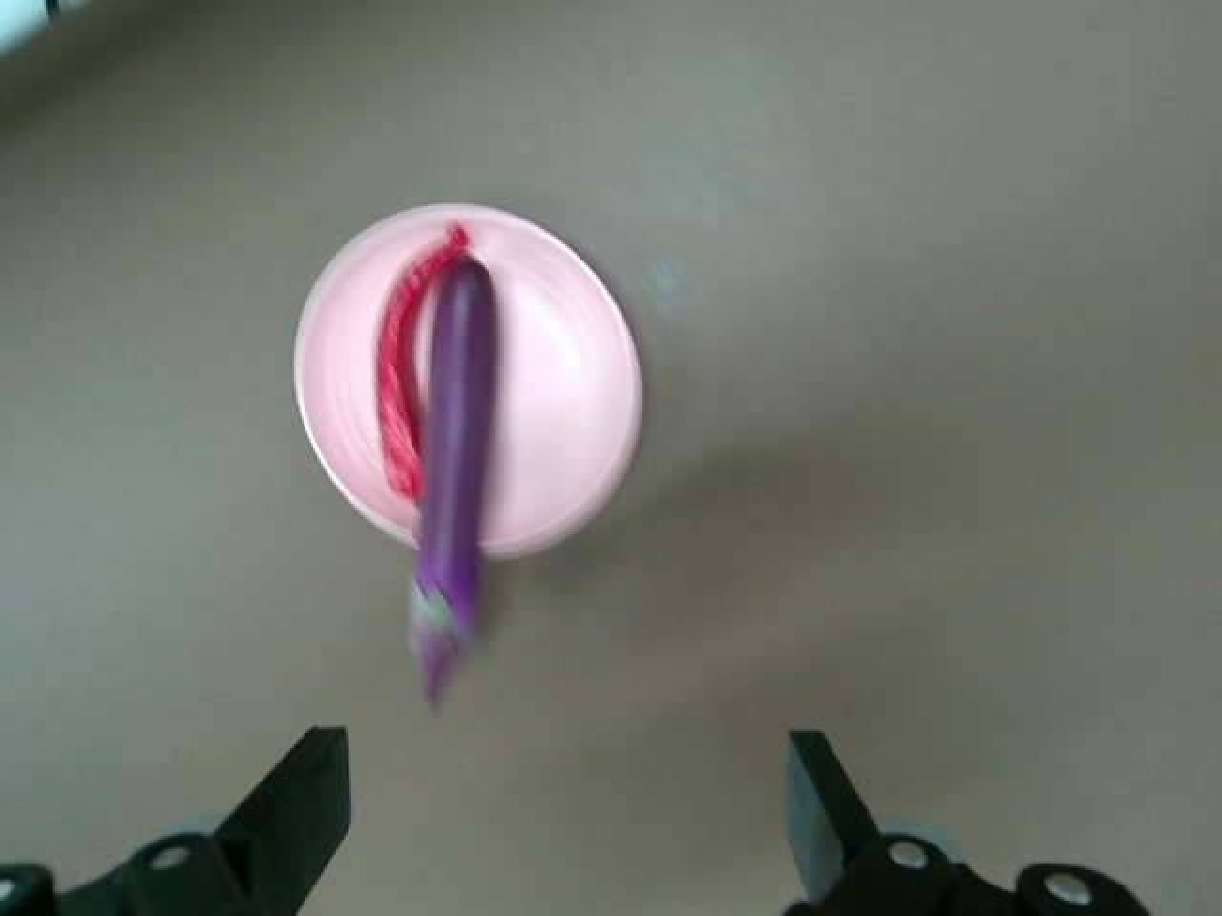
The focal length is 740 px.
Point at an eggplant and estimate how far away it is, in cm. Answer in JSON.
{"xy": [455, 430], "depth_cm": 41.5}
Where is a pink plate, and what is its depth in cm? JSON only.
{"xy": [566, 420], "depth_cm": 44.4}
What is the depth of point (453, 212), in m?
0.408
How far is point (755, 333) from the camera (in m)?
0.426
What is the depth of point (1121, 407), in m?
0.419
